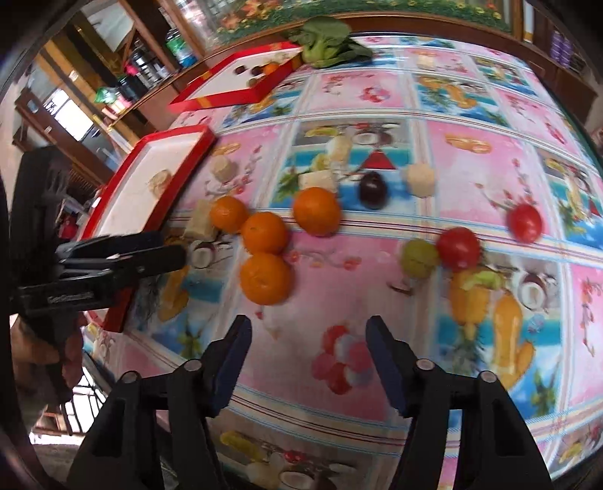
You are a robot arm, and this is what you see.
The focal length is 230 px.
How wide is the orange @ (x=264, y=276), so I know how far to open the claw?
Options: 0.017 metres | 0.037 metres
0.037 metres

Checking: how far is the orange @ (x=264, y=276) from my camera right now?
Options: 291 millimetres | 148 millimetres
148 millimetres

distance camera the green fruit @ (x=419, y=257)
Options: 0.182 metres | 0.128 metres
0.128 metres

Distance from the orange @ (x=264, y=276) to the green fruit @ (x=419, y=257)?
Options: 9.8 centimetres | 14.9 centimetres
9.8 centimetres

